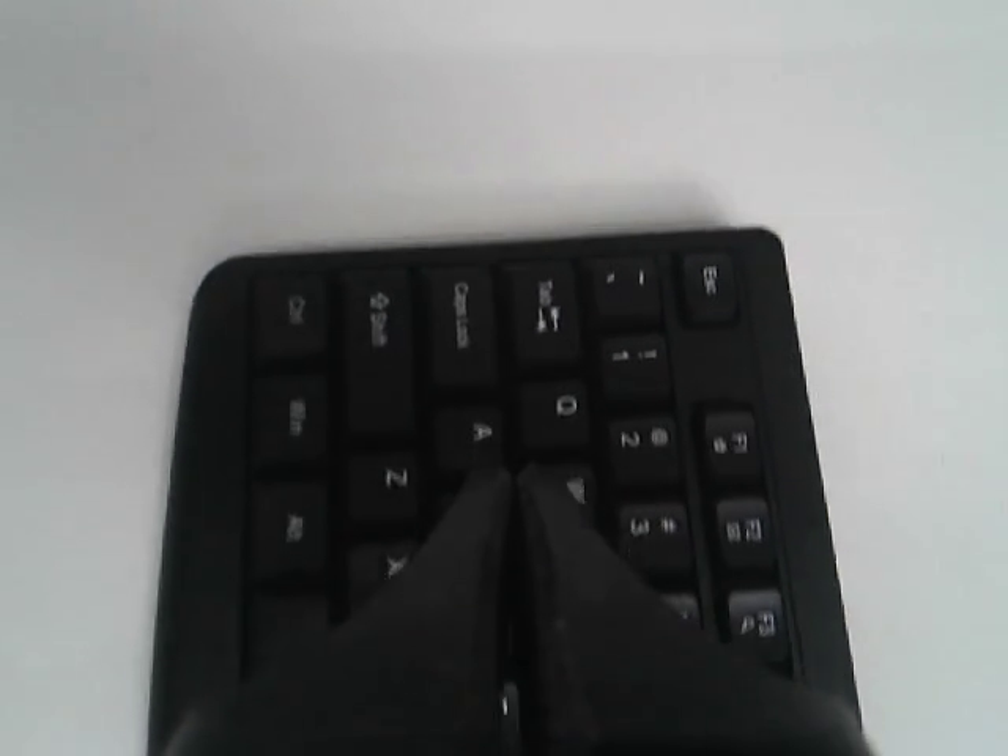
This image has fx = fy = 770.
object width the key @ (375,295) = 1.5 cm
the key @ (375,295) end-to-end length = 3.7 cm
depth of the keyboard = 17.2 cm
